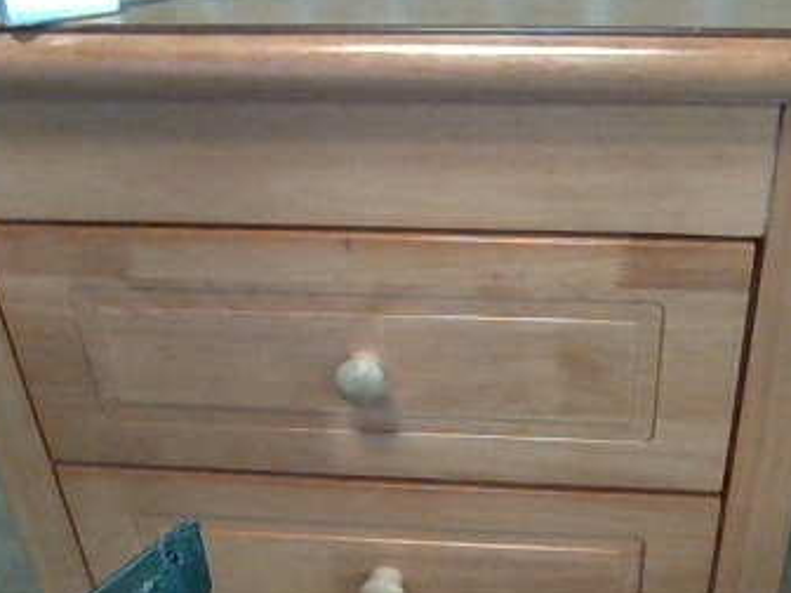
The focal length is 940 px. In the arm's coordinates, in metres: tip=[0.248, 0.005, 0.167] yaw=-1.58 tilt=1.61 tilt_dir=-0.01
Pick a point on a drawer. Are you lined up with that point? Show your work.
Drawer: pixel (366, 354)
Where the gripper would land if lowered vertically: below the picture
Offset right in the picture ≈ -0.082 m
Offset up in the picture ≈ 0.333 m
Picture right, in the arm's axes = (cos(yaw), sin(yaw)) = (cos(-1.58), sin(-1.58)) = (-0.009, -1.000)
Picture up, in the arm's axes = (-sin(yaw), cos(yaw)) = (1.000, -0.009)
Move = offset right × picture right + offset up × picture up = -0.082 × (-0.009, -1.000) + 0.333 × (1.000, -0.009) = (0.334, 0.079) m
Target = tip + move = (0.248, 0.005) + (0.334, 0.079) = (0.582, 0.084) m
Length of the move = √(0.334² + 0.079²) = 0.343 m
Lined up (within 0.02 m)? 0.343 ≥ 0.02, so no
